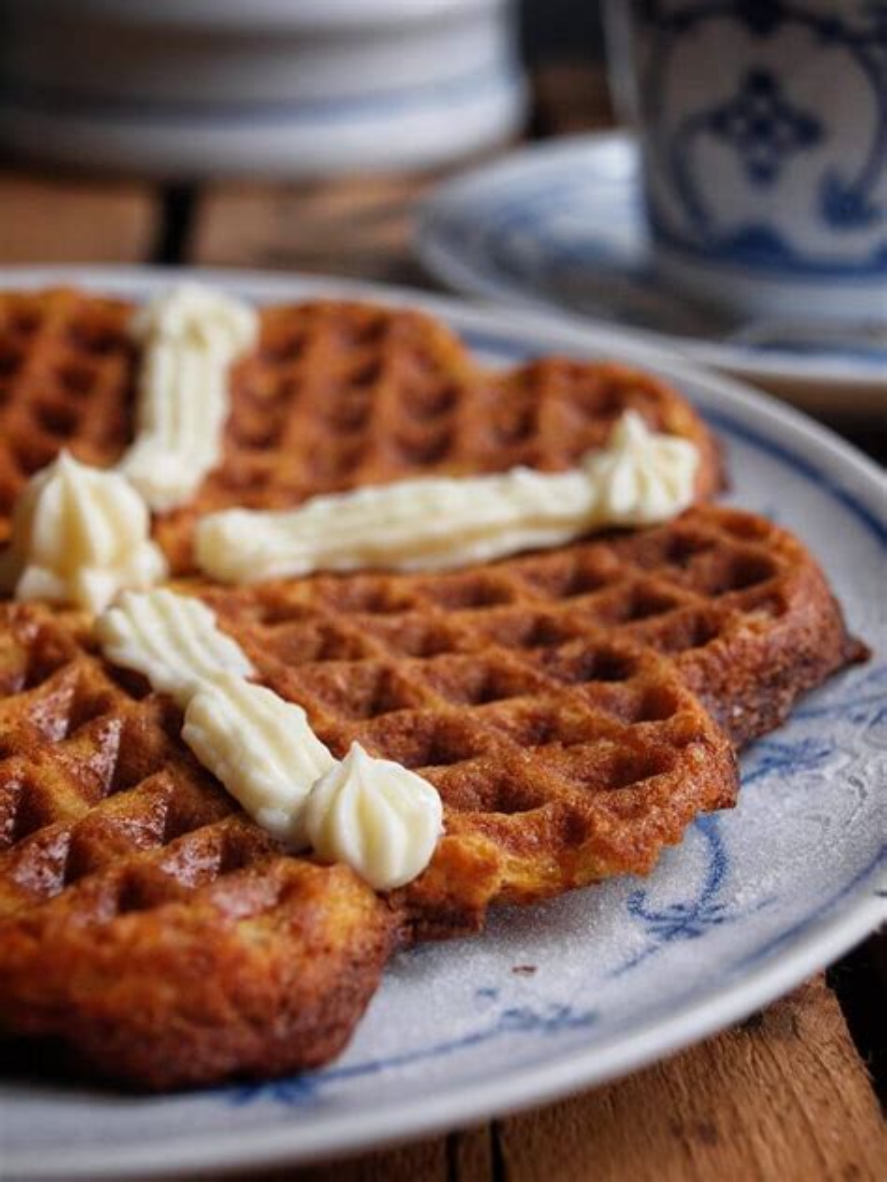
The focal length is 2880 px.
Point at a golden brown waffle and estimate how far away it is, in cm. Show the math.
Position in the image: (552, 687)
Opposite edges: (272, 687), (850, 653)
Size in the image = √((850 - 272)² + (687 - 653)²) = 579 px
Physical size ≈ 8.3 cm
Depth = focal length × physical size / size in the image = 2880 × 8.3 / 579 = 41.3 cm
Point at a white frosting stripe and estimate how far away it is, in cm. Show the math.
Position in the image: (459, 513)
Opposite edges: (197, 558), (695, 472)
Size in the image = √((695 - 197)² + (558 - 472)²) = 505 px
Physical size ≈ 7.8 cm
Depth = focal length × physical size / size in the image = 2880 × 7.8 / 505 = 44.5 cm
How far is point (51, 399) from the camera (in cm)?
48.5
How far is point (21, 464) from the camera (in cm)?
46.8
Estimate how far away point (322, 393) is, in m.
0.498
